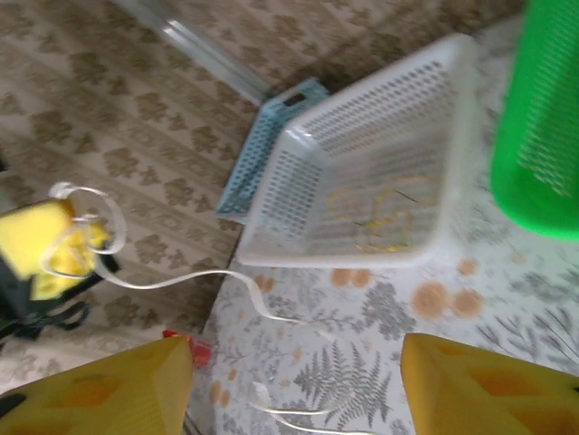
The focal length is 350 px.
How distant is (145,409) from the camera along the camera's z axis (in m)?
0.067

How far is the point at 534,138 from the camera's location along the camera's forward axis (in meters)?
0.291

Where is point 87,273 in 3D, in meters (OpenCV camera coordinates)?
(-0.124, 0.034, 0.212)

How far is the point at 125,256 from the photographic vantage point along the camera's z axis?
74.1 cm

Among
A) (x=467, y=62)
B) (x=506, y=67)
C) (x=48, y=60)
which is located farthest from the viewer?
(x=48, y=60)

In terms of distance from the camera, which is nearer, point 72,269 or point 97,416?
point 97,416

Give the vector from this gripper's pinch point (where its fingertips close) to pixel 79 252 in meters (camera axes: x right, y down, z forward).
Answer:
(-0.119, -0.016, 0.100)

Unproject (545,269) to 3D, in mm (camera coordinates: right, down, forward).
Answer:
(224, 46, 309)

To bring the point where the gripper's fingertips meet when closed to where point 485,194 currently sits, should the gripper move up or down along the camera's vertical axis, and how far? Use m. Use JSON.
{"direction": "up", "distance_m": 0.061}

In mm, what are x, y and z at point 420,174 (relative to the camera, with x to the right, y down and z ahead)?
(169, -56, 464)

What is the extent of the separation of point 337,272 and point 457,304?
0.611 feet

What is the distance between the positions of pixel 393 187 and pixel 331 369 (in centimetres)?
25.5

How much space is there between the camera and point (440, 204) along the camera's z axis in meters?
0.298

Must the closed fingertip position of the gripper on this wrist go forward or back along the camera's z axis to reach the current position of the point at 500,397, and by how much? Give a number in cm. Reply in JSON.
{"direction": "back", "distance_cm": 3.2}

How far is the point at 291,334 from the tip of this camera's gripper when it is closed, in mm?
461

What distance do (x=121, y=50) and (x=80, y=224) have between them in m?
0.703

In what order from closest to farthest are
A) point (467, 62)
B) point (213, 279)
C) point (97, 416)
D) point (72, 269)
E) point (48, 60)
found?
point (97, 416)
point (72, 269)
point (467, 62)
point (48, 60)
point (213, 279)

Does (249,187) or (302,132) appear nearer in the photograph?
(302,132)

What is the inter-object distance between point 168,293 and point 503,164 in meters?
0.710

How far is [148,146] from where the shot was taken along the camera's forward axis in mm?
768

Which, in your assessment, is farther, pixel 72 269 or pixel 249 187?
pixel 249 187

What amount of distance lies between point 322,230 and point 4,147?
589 millimetres

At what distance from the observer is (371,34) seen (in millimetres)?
631

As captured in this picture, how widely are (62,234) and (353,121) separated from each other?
44.1 centimetres

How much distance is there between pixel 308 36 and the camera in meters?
0.692

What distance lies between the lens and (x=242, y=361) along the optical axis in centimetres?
60.0

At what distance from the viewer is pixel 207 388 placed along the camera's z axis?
0.646 metres
